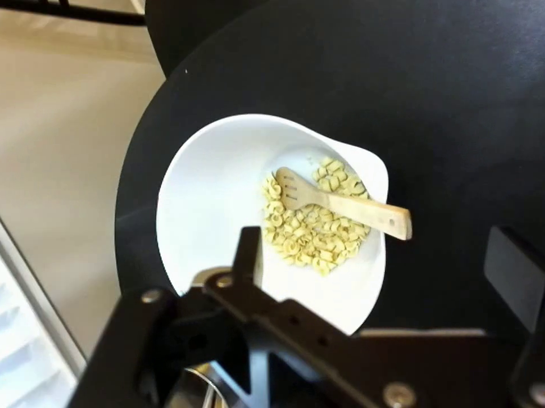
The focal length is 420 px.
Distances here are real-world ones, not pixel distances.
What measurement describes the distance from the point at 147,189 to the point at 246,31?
34.4 centimetres

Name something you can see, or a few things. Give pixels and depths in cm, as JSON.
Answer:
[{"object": "slotted wooden spatula", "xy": [353, 210], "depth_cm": 40.5}, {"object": "white mixing bowl", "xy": [206, 193], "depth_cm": 54.2}]

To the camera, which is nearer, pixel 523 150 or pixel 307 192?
pixel 523 150

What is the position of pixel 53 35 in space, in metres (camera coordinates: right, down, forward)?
(-0.594, -0.461, 1.180)

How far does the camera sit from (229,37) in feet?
1.939

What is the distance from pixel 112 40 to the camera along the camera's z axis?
1.303 meters

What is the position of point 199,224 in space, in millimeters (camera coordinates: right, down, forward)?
(-93, 27, 544)

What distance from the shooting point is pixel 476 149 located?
46.3cm

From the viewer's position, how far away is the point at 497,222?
473 millimetres

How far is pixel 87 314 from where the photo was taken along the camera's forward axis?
0.924 m

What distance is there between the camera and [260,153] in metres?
0.563

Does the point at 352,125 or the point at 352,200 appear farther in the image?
the point at 352,125

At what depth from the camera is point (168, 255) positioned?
518 mm

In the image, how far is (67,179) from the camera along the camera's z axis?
3.317 feet

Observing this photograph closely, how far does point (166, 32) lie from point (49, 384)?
794 mm

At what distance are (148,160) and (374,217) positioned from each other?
49.3cm

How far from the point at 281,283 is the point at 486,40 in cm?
38.8

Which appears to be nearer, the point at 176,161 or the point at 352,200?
the point at 352,200
